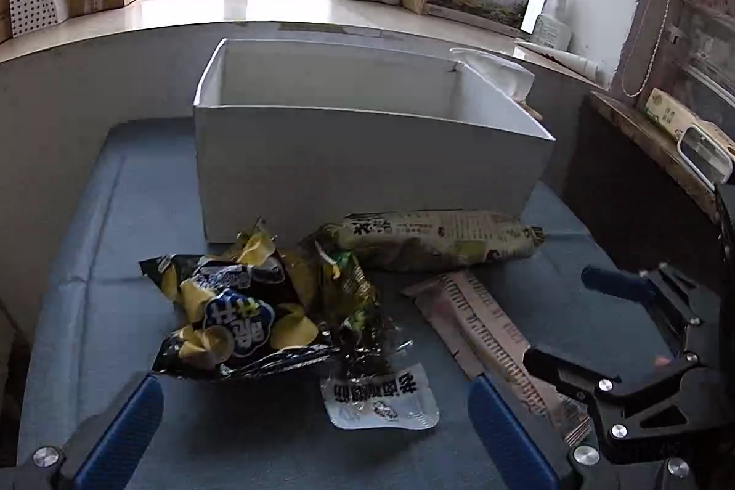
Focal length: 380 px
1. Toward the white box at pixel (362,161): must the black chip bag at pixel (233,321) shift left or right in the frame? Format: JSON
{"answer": "right"}
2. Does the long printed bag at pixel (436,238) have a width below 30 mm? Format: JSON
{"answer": false}
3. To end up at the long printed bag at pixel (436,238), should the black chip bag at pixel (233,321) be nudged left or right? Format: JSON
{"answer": "right"}
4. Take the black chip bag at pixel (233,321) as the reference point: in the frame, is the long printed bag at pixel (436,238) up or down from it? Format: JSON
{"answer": "up"}
